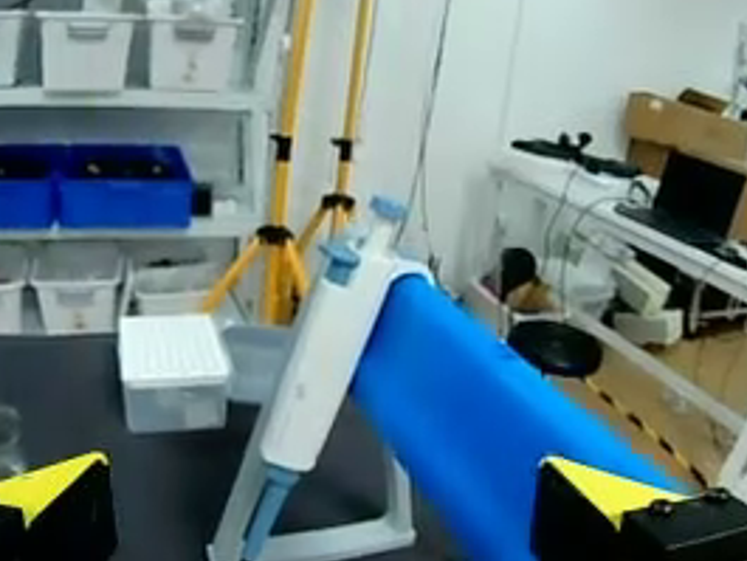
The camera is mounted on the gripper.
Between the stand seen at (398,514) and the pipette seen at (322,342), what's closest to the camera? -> The pipette.
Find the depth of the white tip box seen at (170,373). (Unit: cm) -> 54.0 cm.
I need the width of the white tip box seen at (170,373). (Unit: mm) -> 108 mm.
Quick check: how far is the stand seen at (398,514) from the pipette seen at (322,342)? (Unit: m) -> 0.232 m.
